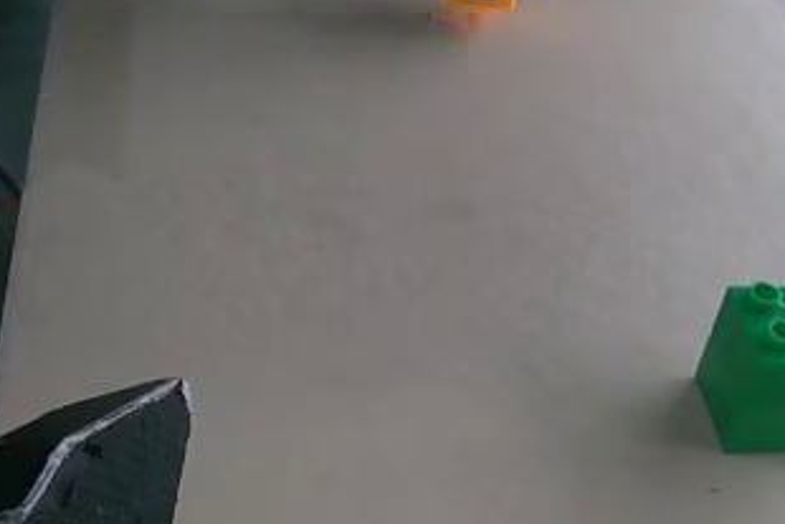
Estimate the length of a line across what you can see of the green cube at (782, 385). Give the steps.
Real size: about 4.4 cm
Edge pixels: (782, 287), (782, 451)
Apparent size = 451 - 287 = 164 px
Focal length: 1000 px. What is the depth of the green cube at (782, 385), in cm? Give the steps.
Distance = focal length * real size / apparent size = 1000 * 4.4 / 164 = 26.8 cm
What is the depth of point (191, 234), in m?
0.313
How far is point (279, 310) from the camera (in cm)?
29.0
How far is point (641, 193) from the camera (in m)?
0.348
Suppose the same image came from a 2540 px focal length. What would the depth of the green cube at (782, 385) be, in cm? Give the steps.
Distance = focal length * real size / apparent size = 2540 * 4.4 / 164 = 68.1 cm
